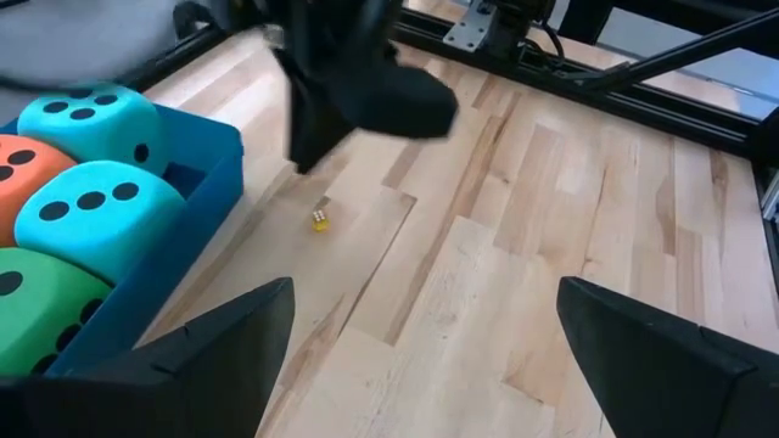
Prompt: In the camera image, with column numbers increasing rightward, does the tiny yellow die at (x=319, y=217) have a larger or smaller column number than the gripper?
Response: smaller

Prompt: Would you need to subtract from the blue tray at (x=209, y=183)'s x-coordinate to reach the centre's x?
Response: no

